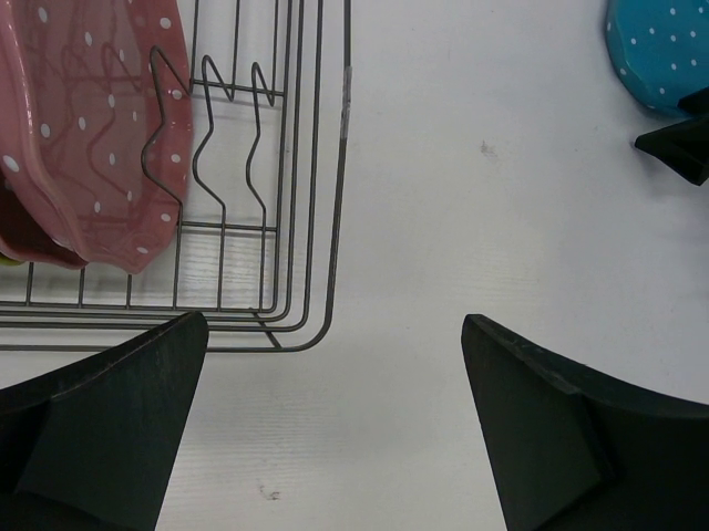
- Would you say the plate near (26, 242) is less than 7.9 cm from the gripper's fingertips? Return JSON.
- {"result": false}
